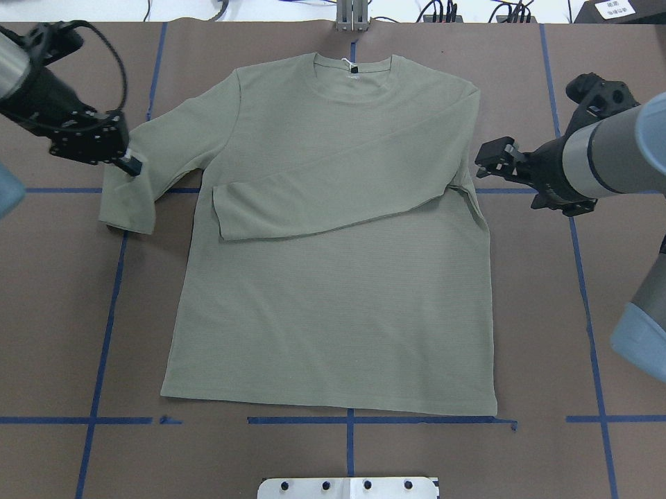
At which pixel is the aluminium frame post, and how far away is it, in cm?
(352, 15), 99.1 cm
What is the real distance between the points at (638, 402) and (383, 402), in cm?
40.5
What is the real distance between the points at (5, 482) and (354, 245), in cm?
63.6
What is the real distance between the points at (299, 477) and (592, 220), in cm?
66.6
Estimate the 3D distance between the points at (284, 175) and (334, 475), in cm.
51.7
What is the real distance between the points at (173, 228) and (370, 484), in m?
0.54
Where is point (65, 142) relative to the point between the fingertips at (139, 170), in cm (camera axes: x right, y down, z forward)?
-5.3, -2.1, -8.5
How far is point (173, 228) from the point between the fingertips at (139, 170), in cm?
18.8
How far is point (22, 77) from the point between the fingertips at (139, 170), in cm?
19.2
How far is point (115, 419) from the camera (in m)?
0.76
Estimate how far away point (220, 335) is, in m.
0.80
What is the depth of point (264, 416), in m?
0.76
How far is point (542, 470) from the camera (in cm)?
73.6
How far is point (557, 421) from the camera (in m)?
0.76
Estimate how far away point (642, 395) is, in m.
0.78
